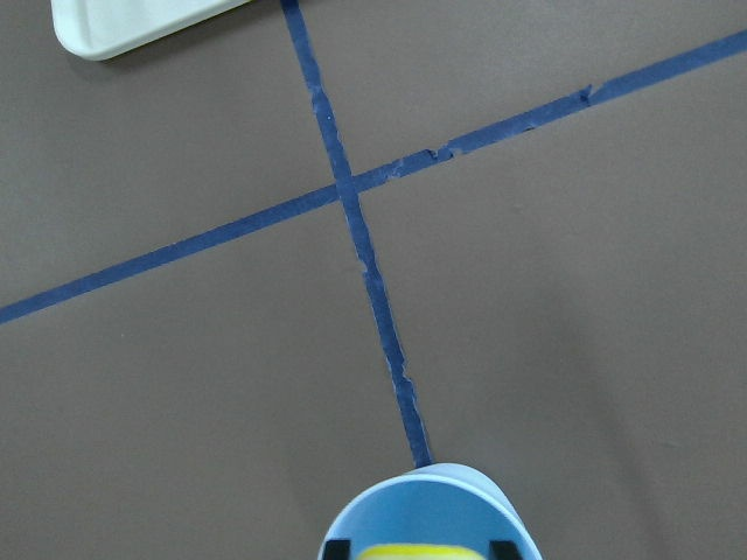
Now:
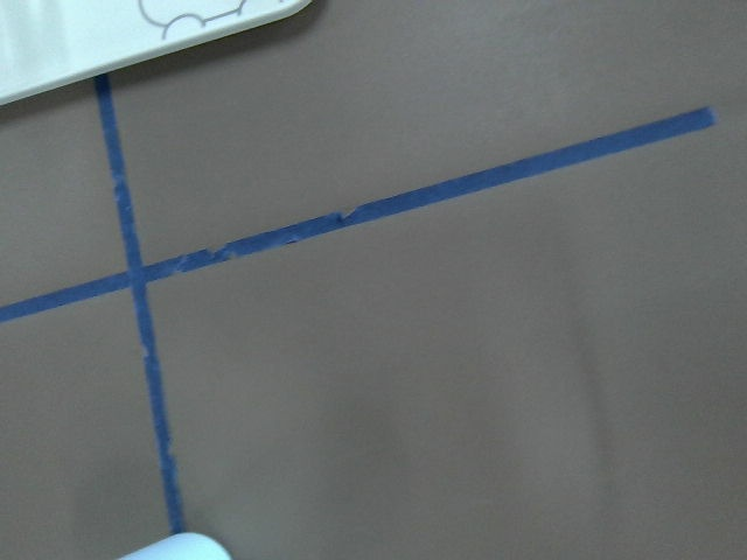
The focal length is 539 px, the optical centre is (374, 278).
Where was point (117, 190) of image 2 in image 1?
[315, 101]
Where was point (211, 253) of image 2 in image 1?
[433, 153]
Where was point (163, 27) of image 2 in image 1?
out of view
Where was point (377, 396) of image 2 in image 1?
[654, 285]
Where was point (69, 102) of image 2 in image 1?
[253, 19]
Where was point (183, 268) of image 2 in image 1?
[401, 173]
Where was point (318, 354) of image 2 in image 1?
[574, 246]
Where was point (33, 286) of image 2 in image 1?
[226, 213]
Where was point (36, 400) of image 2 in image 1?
[238, 336]
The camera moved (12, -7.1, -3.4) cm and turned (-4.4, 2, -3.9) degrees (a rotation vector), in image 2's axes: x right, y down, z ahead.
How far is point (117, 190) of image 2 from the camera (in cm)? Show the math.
Same point in image 1: (315, 101)
Lens distortion: small
Corrected for the turn = (315, 101) rotated by (4.4, -2, 3.9) degrees = (308, 49)
Parallax in x = 308 − 117 = 191 px
Pixels from centre = 308 − 374 = -66 px
Depth = (focal length × move right − pixels from centre × move ahead) / parallax = (539 × 12 − (-66) × (-3.4)) / 191 = (6468 − 224.4) / 191 = 6243.6 / 191 = 32.7 cm
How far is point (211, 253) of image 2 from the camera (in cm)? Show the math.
Same point in image 1: (433, 153)
Lens distortion: small
Corrected for the turn = (433, 153) rotated by (4.4, -2, 3.9) degrees = (425, 113)
Parallax in x = 425 − 211 = 214 px
Pixels from centre = 425 − 374 = 51 px
Depth = (focal length × move right − pixels from centre × move ahead) / parallax = (539 × 12 − 51 × (-3.4)) / 214 = (6468 − (-173.4)) / 214 = 6641.4 / 214 = 31.0 cm
